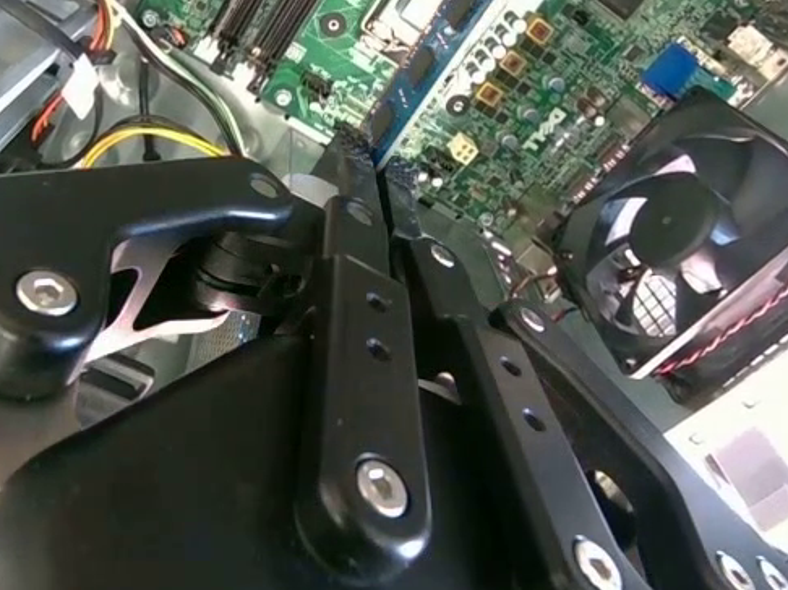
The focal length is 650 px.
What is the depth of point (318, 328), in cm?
8.6
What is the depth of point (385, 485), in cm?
6.4
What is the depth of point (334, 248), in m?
0.108
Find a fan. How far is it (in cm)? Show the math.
Position in the image: (709, 198)
Endpoints: (579, 303), (775, 139)
Span in pixels = √((775 - 579)² + (303 - 139)²) = 256 px
Real span ≈ 9.4 cm
Distance from the camera = focal length · real span / span in pixels = 650 · 9.4 / 256 = 23.9 cm
